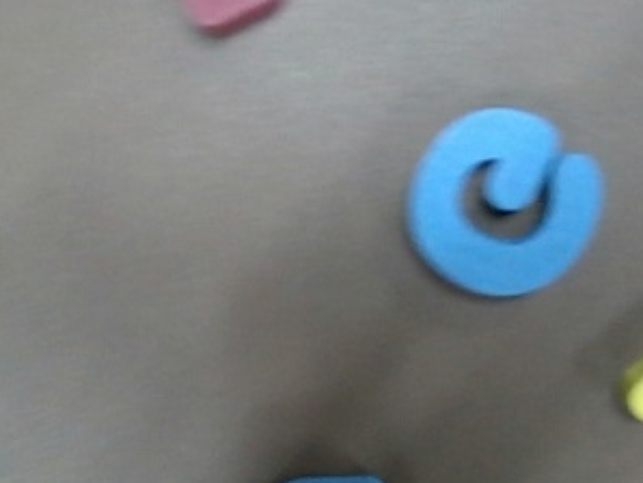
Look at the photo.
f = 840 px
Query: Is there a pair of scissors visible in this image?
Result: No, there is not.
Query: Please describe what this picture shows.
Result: The picture shows a blue, curled piece resembling a letter "e" on a plain grey surface, with parts of pink, yellow and blue objects visible at the edges.
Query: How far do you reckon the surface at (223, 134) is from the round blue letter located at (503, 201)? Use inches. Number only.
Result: 2
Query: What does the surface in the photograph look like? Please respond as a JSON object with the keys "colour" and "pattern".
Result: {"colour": "grey", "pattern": "plain"}
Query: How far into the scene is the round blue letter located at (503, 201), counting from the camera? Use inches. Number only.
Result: 6
